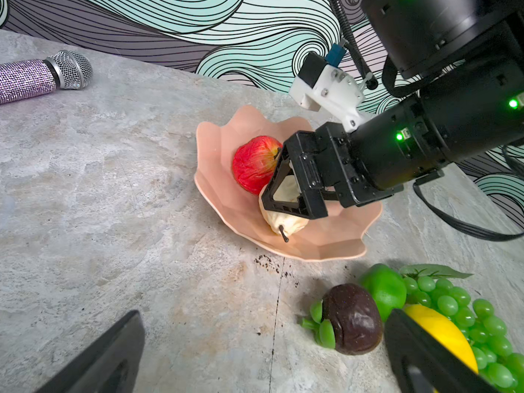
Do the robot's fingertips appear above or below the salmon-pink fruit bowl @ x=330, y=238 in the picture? below
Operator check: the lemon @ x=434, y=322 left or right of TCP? right
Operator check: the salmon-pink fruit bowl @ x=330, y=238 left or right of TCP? right
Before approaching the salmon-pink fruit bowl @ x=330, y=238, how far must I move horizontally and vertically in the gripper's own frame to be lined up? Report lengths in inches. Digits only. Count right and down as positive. 3.4, 4.6
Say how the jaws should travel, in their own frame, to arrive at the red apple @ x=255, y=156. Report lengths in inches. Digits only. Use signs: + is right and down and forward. -0.3, 1.2, 8.8
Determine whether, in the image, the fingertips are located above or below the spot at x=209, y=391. above
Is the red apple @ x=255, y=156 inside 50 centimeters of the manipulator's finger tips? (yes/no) yes
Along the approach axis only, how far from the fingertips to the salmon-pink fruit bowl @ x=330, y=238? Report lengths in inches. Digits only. 7.3
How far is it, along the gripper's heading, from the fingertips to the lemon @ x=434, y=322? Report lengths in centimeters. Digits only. 9.9
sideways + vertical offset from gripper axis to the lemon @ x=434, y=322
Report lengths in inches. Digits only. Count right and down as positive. 6.8, 5.8
